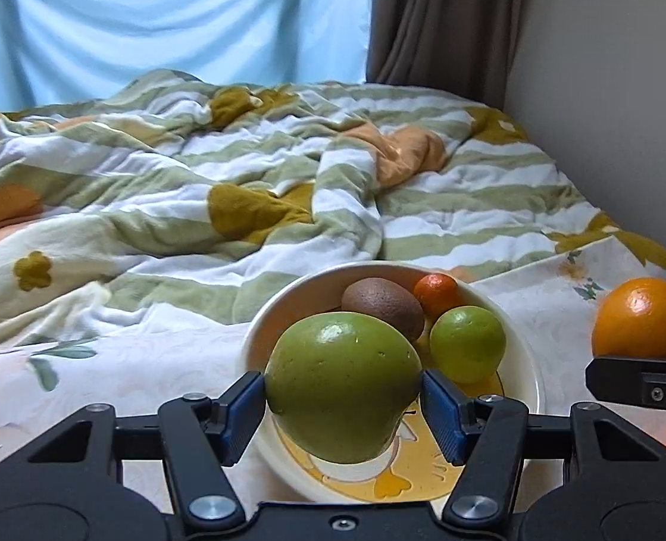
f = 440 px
[INFO] measured depth of pixel (468, 49) (cm): 124.3
[INFO] measured depth of pixel (393, 6) (cm): 114.9
[INFO] measured depth of pixel (117, 294) (cm): 57.5
